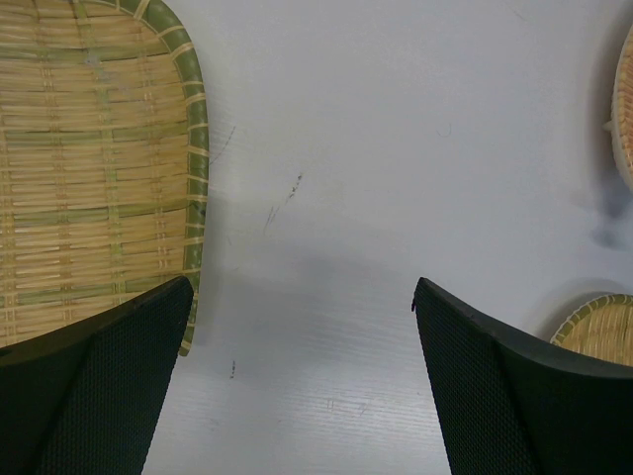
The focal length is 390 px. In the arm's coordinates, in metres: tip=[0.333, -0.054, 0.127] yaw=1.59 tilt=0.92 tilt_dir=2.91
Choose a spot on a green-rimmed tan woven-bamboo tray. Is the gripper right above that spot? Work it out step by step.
Green-rimmed tan woven-bamboo tray: at (99, 168)
Spot straight below the gripper: (253, 265)
Error right in the picture ≈ -0.091 m
Error up in the picture ≈ 0.056 m
Picture right, in the arm's axes = (cos(yaw), sin(yaw)) = (cos(1.59), sin(1.59)) = (-0.019, 1.000)
Picture up, in the arm's axes = (-sin(yaw), cos(yaw)) = (-1.000, -0.019)
Move = error right × picture right + error up × picture up = -0.091 × (-0.019, 1.000) + 0.056 × (-1.000, -0.019) = (-0.054, -0.092) m
New position = tip + move = (0.333, -0.054) + (-0.054, -0.092) = (0.279, -0.146) m
Distance to move = √((-0.054)² + (-0.092)²) = 0.107 m
Lined up (within 0.02 m)? 0.107 ≥ 0.02, so no
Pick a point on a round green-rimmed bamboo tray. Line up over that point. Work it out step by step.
Round green-rimmed bamboo tray: at (603, 332)
Spot straight below the gripper: (253, 265)
Error right in the picture ≈ 0.307 m
Error up in the picture ≈ -0.061 m
Picture right, in the arm's axes = (cos(yaw), sin(yaw)) = (cos(1.59), sin(1.59)) = (-0.019, 1.000)
Picture up, in the arm's axes = (-sin(yaw), cos(yaw)) = (-1.000, -0.019)
Move = error right × picture right + error up × picture up = 0.307 × (-0.019, 1.000) + (-0.061) × (-1.000, -0.019) = (0.055, 0.308) m
New position = tip + move = (0.333, -0.054) + (0.055, 0.308) = (0.388, 0.254) m
Distance to move = √(0.055² + 0.308²) = 0.313 m
Lined up before moving (within 0.02 m)? 0.313 ≥ 0.02, so no
